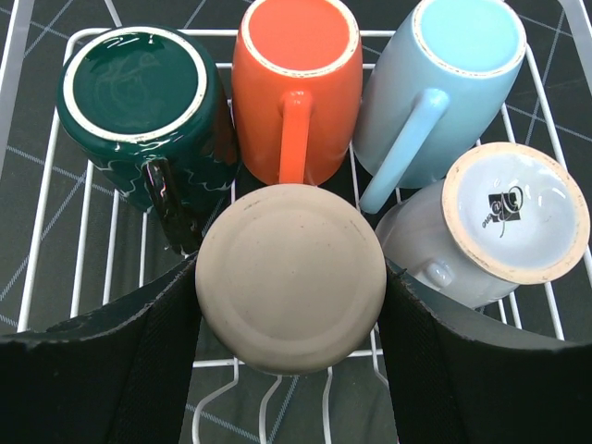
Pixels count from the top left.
### Along the line the hand is pointing, how far ahead of the fingertips does the cups lie (centimetres)? Return JSON.
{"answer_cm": 7.1}

### How far left or right should I steer the arm to line up with the cups (centimetres)? Return JSON. Count right as positive.
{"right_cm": 0.2}

